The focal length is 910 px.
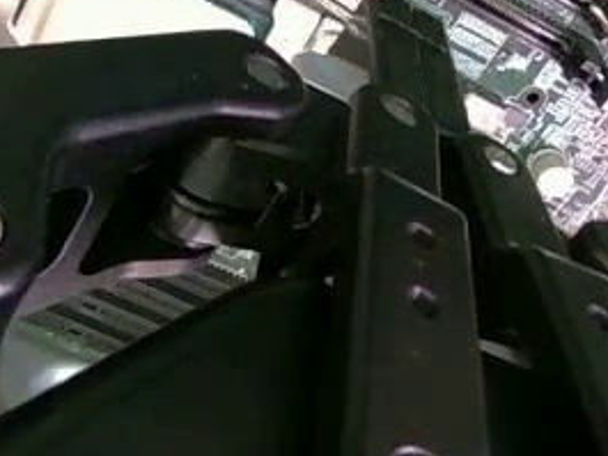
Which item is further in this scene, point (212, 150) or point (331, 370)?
point (212, 150)

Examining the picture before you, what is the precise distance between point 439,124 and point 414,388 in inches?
2.36

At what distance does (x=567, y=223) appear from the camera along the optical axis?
21.4cm

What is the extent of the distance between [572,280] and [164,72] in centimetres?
5.1

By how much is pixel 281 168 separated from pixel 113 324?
13.6cm

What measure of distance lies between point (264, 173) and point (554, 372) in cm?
4.1

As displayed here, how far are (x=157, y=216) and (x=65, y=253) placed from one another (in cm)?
1.5

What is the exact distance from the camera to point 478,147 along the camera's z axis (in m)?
0.125

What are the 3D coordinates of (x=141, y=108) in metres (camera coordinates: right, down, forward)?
(-0.017, -0.013, 0.096)

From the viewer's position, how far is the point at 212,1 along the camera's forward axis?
17.7cm

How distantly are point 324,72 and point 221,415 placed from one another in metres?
0.073

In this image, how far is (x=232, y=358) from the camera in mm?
78

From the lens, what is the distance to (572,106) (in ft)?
0.640

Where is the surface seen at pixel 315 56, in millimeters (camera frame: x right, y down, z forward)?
(2, -27, 138)

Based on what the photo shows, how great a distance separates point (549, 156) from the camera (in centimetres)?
20.0

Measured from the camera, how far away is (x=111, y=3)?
17.7 centimetres

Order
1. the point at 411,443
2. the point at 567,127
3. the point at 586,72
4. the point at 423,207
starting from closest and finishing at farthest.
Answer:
the point at 411,443
the point at 423,207
the point at 586,72
the point at 567,127

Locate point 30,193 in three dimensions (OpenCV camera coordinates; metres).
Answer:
(-0.024, -0.003, 0.079)

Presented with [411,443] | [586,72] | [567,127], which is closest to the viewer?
[411,443]

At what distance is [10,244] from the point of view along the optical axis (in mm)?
74

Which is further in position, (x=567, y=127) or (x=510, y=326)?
(x=567, y=127)

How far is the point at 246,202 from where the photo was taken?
0.112 metres

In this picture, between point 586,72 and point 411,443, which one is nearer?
point 411,443
